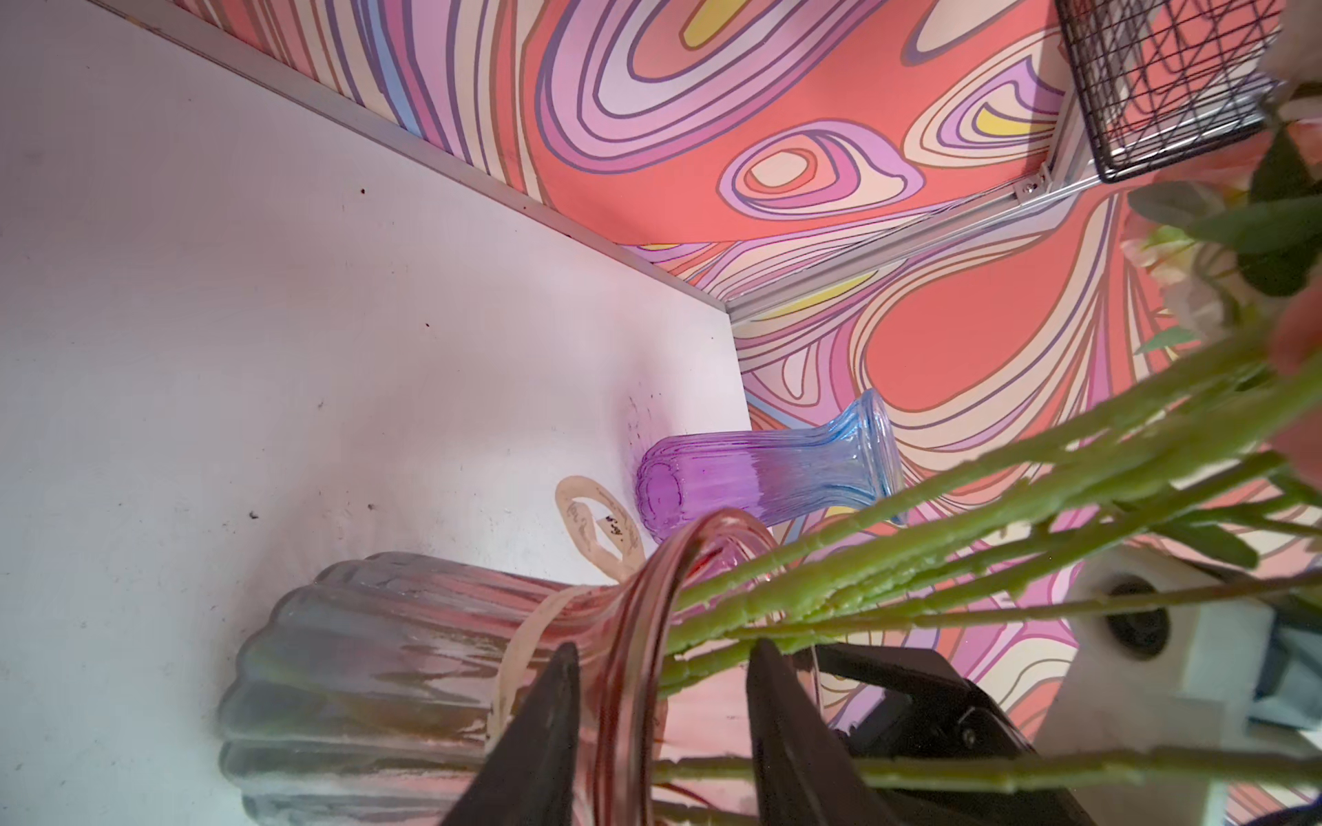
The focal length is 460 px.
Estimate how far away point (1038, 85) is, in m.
0.448
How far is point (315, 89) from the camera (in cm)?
28.9
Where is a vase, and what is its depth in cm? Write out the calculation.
Location: (778, 474)
Edges: (636, 502), (895, 441)
Apparent span = √((895 - 636)² + (502 - 441)²) = 266 px
Real span ≈ 23.1 cm
Depth = focal length · real span / apparent span = 460 · 23.1 / 266 = 39.9 cm
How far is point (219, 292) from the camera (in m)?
0.218
